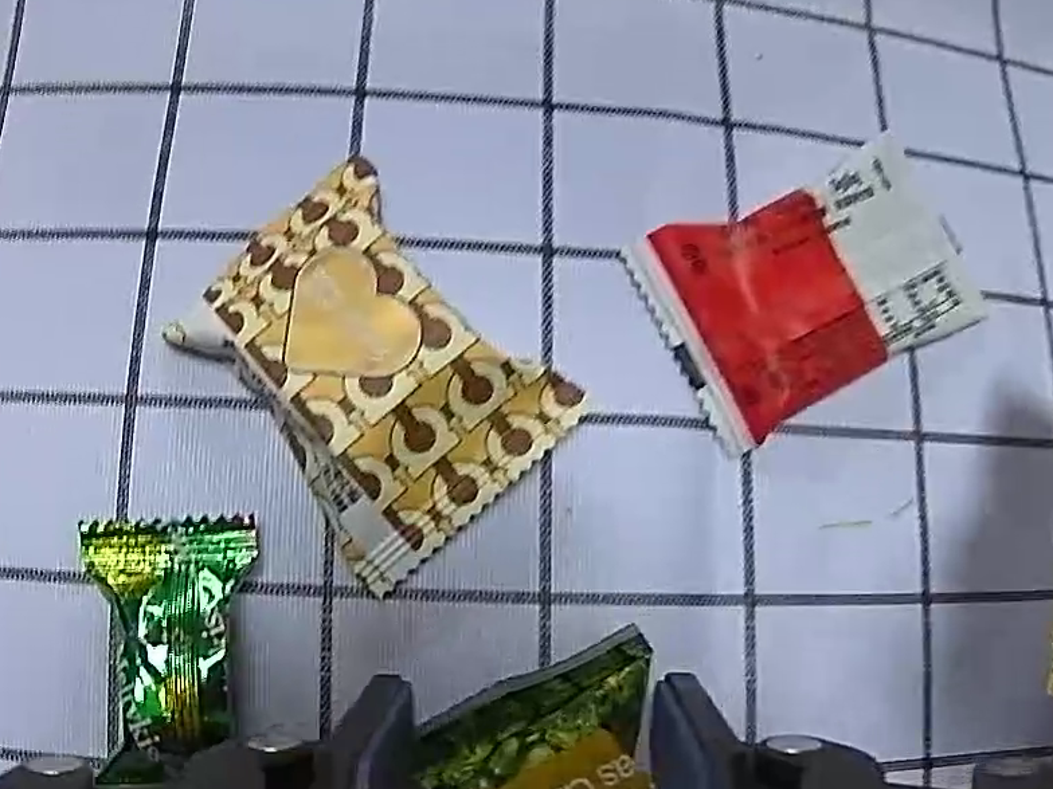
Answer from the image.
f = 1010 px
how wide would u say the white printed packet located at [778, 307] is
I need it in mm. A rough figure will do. 40 mm
